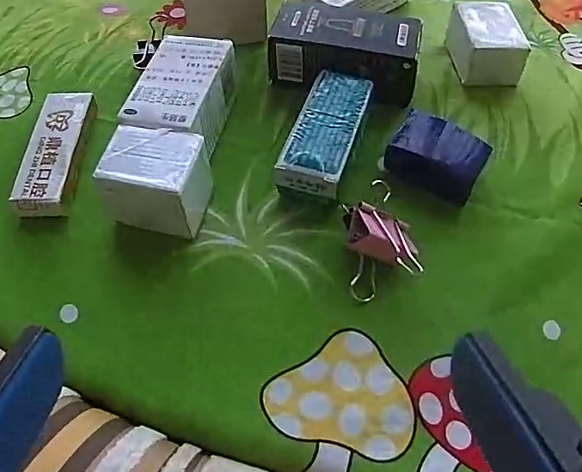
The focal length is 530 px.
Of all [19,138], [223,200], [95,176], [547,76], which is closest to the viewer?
[95,176]

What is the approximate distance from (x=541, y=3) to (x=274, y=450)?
1.215 feet

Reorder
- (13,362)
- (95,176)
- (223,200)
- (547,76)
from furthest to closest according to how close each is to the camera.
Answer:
1. (547,76)
2. (223,200)
3. (95,176)
4. (13,362)

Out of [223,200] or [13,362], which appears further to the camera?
[223,200]

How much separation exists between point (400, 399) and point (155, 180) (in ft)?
0.467

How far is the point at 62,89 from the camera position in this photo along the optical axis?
12.20 inches

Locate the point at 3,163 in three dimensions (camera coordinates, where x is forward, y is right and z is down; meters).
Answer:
(0.280, -0.170, -0.040)

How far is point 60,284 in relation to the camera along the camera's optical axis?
9.61 inches

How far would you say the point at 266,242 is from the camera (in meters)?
0.255

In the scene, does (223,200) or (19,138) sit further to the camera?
(19,138)

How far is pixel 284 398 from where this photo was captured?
21.8 centimetres

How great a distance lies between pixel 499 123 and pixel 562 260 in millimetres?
94

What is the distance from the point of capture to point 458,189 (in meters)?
0.251

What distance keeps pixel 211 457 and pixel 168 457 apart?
0.020 metres

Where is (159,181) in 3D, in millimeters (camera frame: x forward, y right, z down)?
(226, -57, -24)

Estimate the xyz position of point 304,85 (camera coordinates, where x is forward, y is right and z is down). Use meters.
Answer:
(0.298, 0.008, -0.087)

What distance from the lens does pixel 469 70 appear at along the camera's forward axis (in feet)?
0.968

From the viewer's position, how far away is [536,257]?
247mm

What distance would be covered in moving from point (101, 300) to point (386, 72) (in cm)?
18.9

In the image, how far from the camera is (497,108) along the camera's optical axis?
299 mm

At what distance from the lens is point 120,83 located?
312mm

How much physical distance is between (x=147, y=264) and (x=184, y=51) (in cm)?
11.5

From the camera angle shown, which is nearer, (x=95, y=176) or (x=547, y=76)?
(x=95, y=176)
